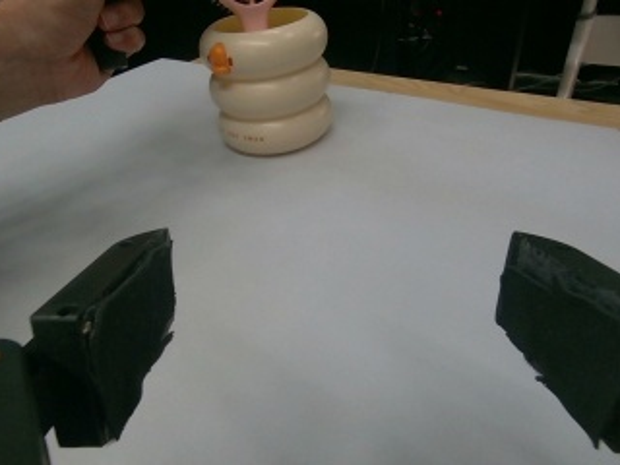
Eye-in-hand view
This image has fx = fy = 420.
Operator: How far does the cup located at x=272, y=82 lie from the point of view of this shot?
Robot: Roughly 0.316 m.
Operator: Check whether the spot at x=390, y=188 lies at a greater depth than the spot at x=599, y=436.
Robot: Yes.
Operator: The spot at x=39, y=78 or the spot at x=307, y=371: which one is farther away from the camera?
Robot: The spot at x=39, y=78.
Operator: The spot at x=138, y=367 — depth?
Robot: Roughly 0.077 m.
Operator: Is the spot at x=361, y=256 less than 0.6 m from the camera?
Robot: Yes.
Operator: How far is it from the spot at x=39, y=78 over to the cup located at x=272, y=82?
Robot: Roughly 0.153 m.
